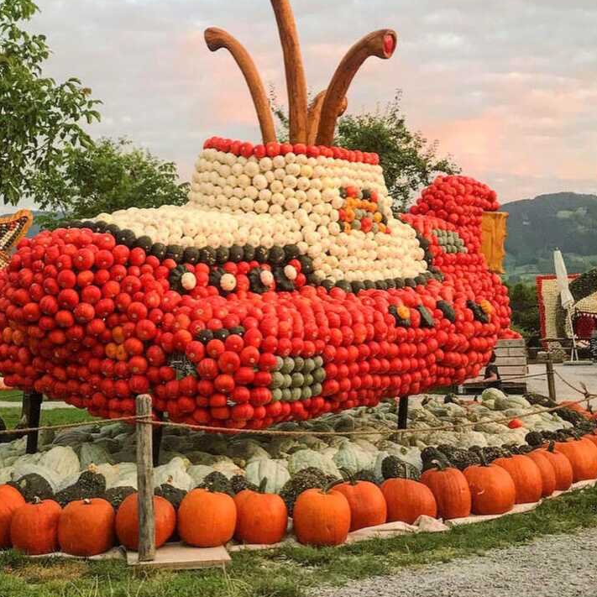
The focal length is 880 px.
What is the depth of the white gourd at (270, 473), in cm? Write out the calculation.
Opposite edges: (245, 475), (290, 475)
Physical span ≈ 33.1 cm
Span in the image = 290 − 245 = 45 px
Distance from the camera = focal length × physical span ÷ span in the image = 880 × 33.1 ÷ 45 = 647.3 cm
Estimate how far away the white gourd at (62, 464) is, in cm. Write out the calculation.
Opposite edges: (41, 462), (79, 462)
Physical span ≈ 28.3 cm
Span in the image = 79 − 41 = 38 px
Distance from the camera = focal length × physical span ÷ span in the image = 880 × 28.3 ÷ 38 = 655.4 cm
